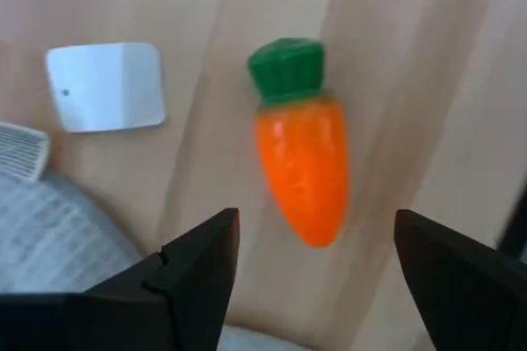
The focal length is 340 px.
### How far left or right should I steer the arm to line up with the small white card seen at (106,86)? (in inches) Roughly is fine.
Left by 3 inches.

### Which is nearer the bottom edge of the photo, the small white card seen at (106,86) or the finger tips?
The finger tips.

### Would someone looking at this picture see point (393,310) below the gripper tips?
Yes.

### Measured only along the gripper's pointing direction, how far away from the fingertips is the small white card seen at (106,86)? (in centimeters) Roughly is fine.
5 centimeters.

